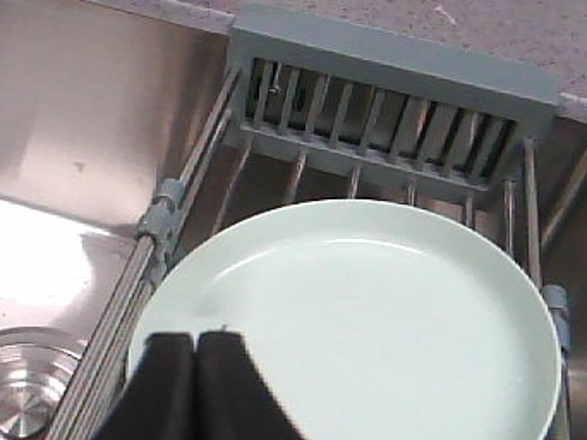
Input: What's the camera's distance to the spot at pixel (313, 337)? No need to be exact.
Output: 0.40 meters
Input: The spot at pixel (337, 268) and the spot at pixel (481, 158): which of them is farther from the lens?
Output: The spot at pixel (481, 158)
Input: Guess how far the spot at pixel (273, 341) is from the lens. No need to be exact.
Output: 0.40 meters
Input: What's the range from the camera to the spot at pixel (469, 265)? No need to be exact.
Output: 0.41 meters
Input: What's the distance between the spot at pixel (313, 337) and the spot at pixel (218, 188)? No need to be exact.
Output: 0.15 meters
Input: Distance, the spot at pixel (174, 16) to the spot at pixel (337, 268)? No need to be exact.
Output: 0.20 meters
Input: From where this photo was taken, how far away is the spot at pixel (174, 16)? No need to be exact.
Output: 0.52 meters
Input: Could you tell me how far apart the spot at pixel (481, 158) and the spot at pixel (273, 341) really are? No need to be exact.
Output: 0.20 meters
